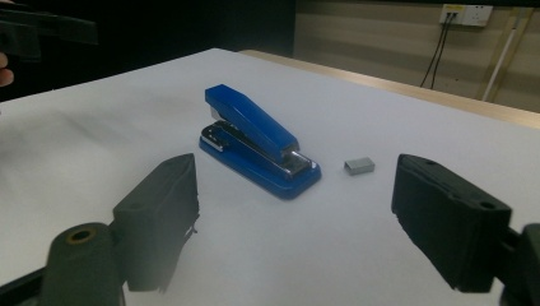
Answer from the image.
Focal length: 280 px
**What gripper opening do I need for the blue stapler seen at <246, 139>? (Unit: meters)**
Around 0.056 m across.

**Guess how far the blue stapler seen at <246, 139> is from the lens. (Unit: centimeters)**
Maybe 25.8 cm.

